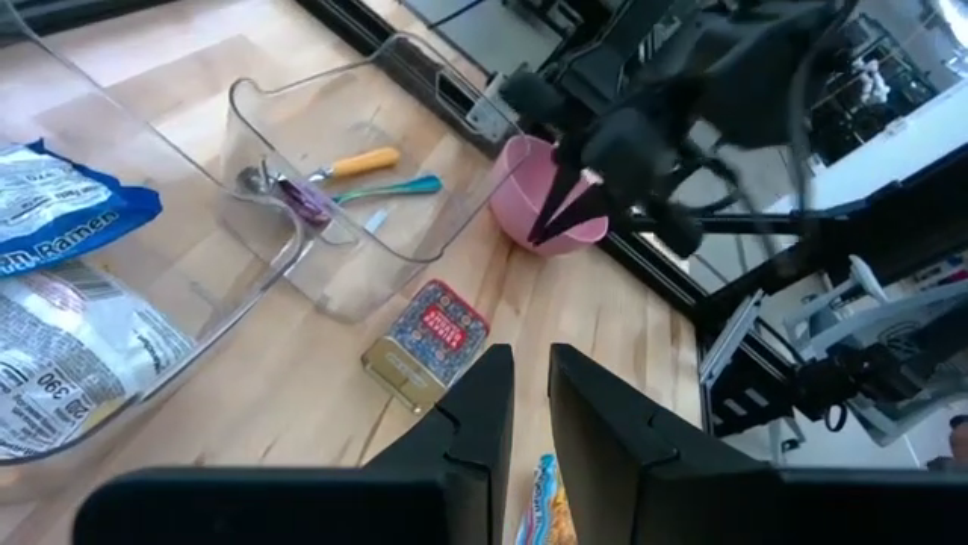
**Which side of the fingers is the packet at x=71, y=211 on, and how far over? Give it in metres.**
0.219 metres left

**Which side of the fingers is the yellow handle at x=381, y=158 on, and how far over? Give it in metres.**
0.120 metres left

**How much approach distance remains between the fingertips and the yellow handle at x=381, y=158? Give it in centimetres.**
~41.4 centimetres

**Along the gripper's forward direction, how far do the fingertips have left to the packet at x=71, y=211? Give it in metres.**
~0.142 metres

